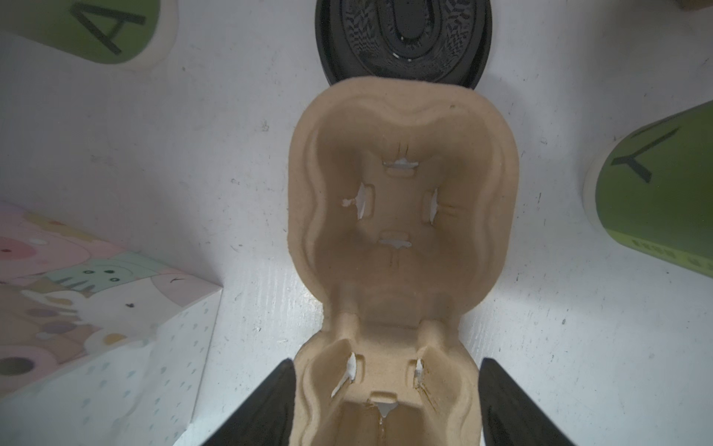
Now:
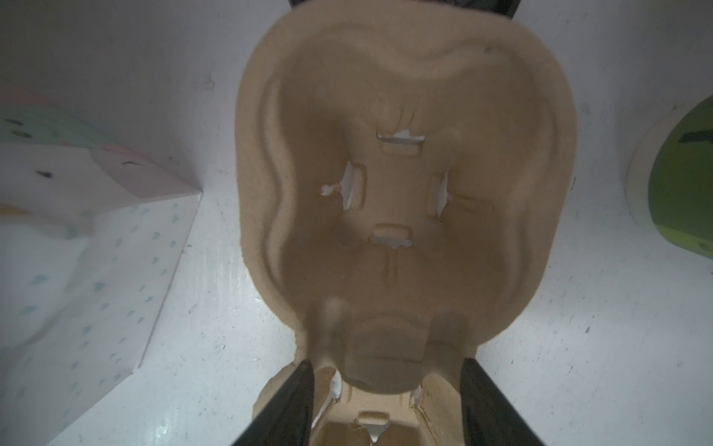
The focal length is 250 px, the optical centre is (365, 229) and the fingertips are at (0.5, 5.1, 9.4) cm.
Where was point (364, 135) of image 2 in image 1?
[373, 163]
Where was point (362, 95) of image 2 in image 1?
[372, 135]
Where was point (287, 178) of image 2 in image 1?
[321, 193]
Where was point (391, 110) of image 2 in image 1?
[391, 145]
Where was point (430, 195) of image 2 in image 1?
[424, 206]
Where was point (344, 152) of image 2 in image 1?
[358, 175]
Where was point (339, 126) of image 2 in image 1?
[355, 157]
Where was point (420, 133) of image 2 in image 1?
[414, 161]
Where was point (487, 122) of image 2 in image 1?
[457, 152]
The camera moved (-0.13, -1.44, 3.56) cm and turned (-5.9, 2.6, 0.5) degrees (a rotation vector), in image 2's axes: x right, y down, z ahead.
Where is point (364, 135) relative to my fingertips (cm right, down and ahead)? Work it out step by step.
In image 1: (373, 163)
Lens distortion: small
With the camera's turn undone = (373, 163) rotated by (5.9, -2.6, -0.5) degrees = (361, 135)
Disparity in x = 361 - 364 = -3 px, too small to triangulate
Depth by eye ≈ 10.3 cm
Right of the camera ≈ -0.1 cm
Down from the camera ≈ -3.6 cm
Offset = (right, down, depth) - fingertips = (-0.1, -3.6, 10.3) - (0.5, 5.1, 9.4) = (-0.6, -8.7, 0.9) cm
Between the fingers? no
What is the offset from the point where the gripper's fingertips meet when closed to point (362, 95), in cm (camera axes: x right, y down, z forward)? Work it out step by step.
In image 1: (372, 135)
Lens distortion: small
With the camera's turn undone = (372, 135) rotated by (5.9, -2.6, -0.5) degrees = (360, 104)
Disparity in y = 104 - 95 = 9 px, too small to triangulate
Depth by eye ≈ 8.4 cm
Right of the camera ≈ -0.1 cm
Down from the camera ≈ -4.2 cm
Offset = (right, down, depth) - fingertips = (-0.1, -4.2, 8.4) - (0.5, 5.1, 9.4) = (-0.6, -9.3, -1.0) cm
Between the fingers? no
